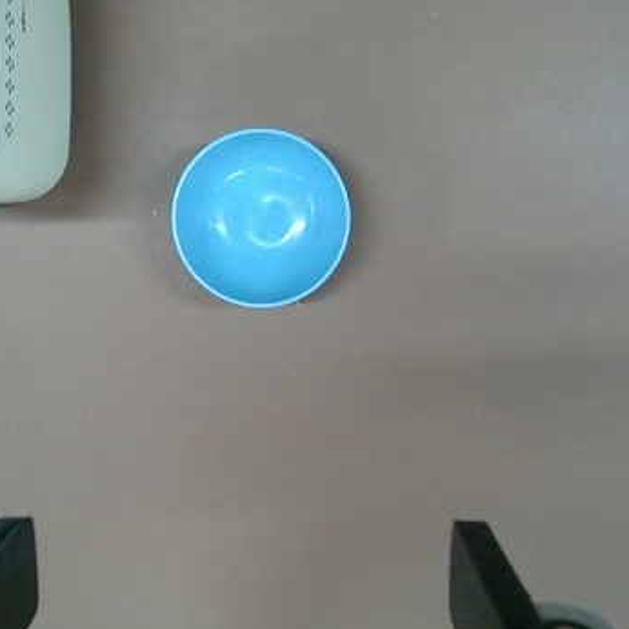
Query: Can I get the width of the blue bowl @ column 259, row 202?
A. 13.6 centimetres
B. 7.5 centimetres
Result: A. 13.6 centimetres
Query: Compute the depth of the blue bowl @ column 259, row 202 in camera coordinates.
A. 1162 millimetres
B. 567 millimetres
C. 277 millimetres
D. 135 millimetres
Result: B. 567 millimetres
